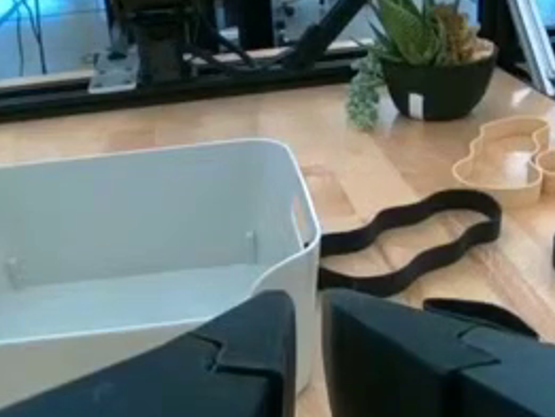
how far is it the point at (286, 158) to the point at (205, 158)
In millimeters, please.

51 mm

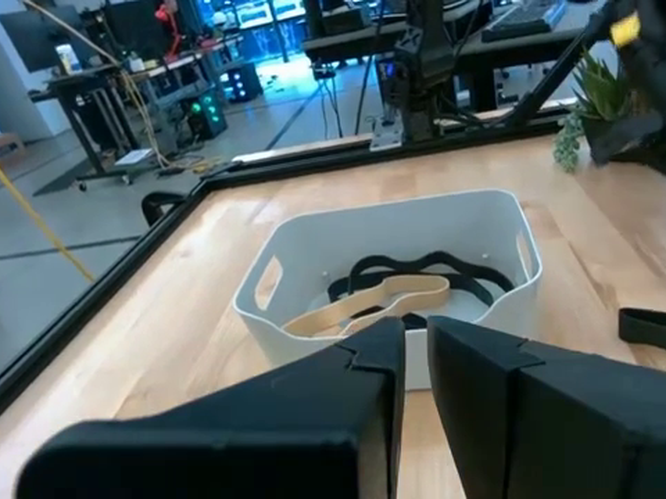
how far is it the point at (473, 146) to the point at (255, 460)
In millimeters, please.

683 mm

